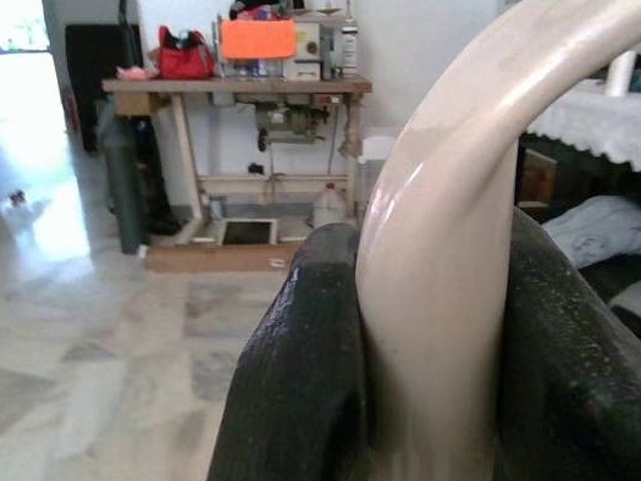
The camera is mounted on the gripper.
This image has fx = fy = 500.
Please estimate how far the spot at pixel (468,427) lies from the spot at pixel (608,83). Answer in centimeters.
128.3cm.

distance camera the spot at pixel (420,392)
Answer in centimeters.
6.6cm.

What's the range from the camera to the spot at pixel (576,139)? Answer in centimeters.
108.4cm.

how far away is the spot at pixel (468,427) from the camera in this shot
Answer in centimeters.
6.9cm.

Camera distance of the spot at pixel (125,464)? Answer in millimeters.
1057mm.

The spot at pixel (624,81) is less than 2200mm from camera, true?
Yes.

